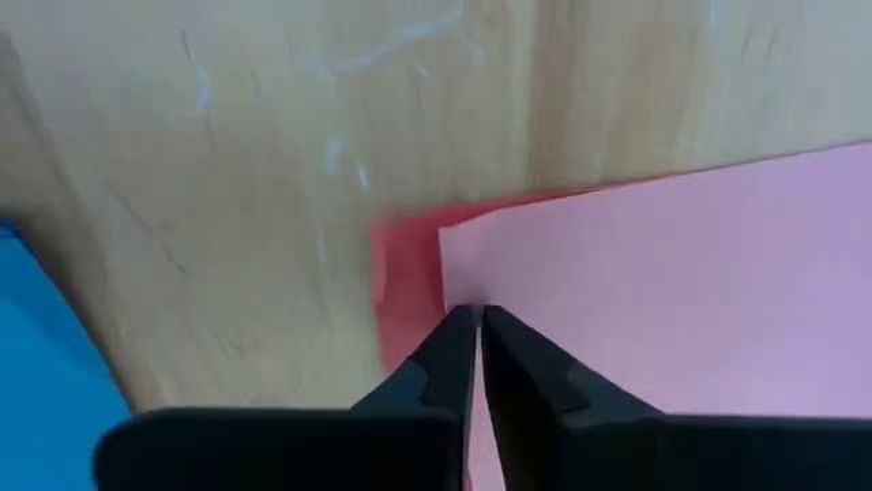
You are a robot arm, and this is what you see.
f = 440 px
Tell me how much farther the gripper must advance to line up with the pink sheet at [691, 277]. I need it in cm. 1.2
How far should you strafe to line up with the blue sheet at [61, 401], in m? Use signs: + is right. -0.101
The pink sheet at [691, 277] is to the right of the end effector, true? yep
